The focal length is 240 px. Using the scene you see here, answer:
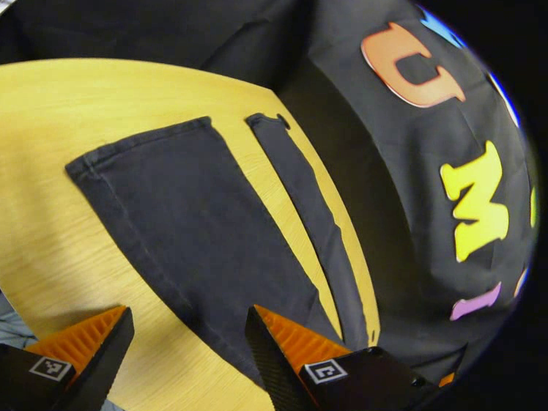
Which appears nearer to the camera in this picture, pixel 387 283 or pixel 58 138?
pixel 58 138

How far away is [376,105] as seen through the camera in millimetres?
555

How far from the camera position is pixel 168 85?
224 mm

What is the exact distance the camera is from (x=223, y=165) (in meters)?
0.248

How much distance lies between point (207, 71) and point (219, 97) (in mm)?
472

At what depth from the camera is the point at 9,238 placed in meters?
0.062

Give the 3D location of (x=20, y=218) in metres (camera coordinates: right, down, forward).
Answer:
(-0.135, 0.005, 0.071)

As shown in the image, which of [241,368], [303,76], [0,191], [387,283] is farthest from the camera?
[387,283]

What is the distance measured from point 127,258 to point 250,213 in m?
0.148

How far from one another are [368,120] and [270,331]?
637 mm

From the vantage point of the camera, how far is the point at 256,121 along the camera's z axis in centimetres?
36.6

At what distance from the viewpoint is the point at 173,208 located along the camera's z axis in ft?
0.560

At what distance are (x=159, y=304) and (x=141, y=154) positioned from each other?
0.132 m

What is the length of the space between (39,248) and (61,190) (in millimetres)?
45

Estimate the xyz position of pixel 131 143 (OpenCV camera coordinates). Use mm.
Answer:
(-107, -59, 153)

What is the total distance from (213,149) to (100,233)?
0.541 feet

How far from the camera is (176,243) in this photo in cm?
16.2

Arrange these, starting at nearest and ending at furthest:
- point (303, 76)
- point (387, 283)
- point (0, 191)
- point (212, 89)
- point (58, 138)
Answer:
point (0, 191) < point (58, 138) < point (212, 89) < point (303, 76) < point (387, 283)

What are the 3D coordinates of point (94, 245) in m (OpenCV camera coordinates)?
(-0.106, 0.027, 0.108)

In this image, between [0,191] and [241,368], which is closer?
[0,191]

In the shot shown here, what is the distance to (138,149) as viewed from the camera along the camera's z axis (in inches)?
6.19

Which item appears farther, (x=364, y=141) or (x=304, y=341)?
(x=364, y=141)

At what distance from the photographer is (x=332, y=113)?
611mm
